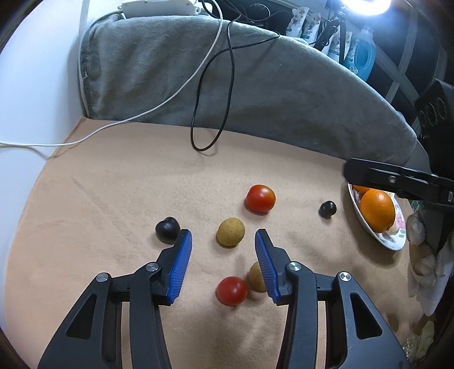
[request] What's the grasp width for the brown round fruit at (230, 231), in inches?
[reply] Probably around 1.0 inches.
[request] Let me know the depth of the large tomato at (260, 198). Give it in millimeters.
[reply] That's 183 millimeters.
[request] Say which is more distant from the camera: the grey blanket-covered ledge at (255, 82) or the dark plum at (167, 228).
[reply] Farther: the grey blanket-covered ledge
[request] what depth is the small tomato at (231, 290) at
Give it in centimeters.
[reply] Maybe 11.9 centimeters.
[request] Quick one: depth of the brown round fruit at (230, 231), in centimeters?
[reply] Roughly 15.5 centimeters.
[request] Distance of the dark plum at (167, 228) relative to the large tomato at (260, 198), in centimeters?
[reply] Straight line: 9.9 centimeters.
